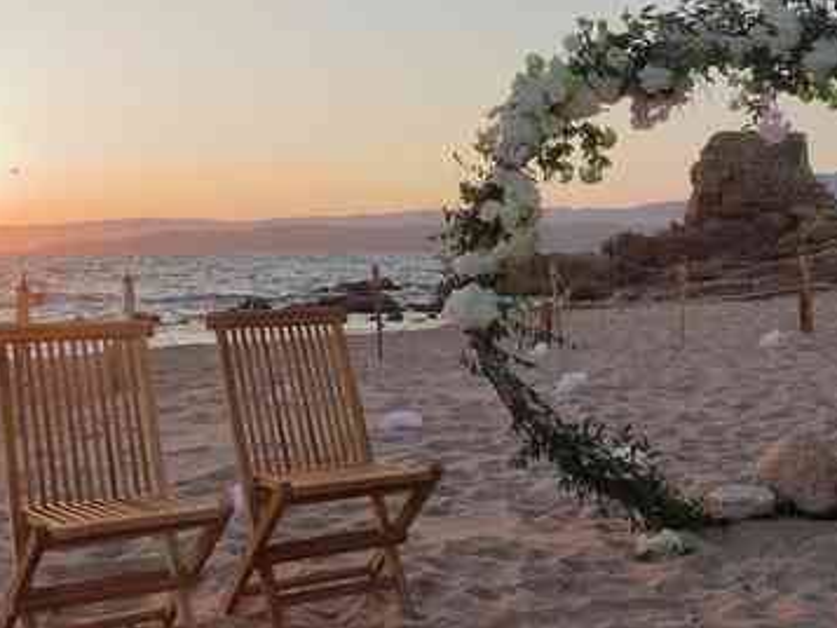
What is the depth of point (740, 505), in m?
5.383
